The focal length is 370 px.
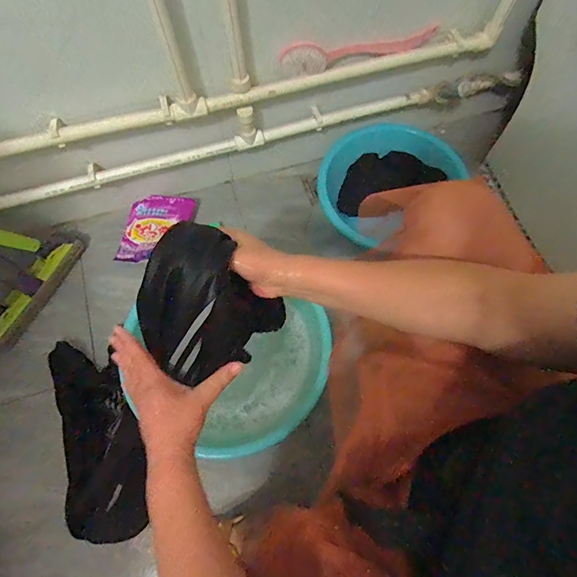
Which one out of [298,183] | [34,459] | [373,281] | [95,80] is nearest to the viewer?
[373,281]

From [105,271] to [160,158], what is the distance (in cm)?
29.4

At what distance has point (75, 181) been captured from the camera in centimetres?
77.9

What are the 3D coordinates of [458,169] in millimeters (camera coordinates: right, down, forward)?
(440, -307, 961)

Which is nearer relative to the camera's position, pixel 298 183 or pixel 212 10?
pixel 212 10

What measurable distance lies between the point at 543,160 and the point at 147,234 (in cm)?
97.1

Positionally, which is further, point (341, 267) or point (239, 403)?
point (239, 403)

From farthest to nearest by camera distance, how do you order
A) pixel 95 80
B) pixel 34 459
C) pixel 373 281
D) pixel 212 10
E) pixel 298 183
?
pixel 298 183, pixel 34 459, pixel 95 80, pixel 212 10, pixel 373 281

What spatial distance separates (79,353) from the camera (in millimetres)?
814

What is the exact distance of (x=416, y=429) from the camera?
0.426 meters

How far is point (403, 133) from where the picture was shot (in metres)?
0.919

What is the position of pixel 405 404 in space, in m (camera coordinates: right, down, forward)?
(0.136, 0.136, 0.435)

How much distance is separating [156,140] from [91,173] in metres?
0.152

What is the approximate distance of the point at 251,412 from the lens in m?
0.719

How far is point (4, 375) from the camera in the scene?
0.760m

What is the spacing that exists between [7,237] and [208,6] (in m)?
0.587

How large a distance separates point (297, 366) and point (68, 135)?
1.980 feet

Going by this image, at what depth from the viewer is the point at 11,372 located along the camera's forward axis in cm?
76.8

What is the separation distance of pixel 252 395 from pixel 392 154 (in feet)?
2.220

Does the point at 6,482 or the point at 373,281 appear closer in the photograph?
the point at 373,281

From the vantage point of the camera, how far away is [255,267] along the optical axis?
1.393 ft

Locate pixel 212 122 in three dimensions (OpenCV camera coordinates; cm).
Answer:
(-15.9, -34.5, 77.2)

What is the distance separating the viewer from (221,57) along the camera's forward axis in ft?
2.133
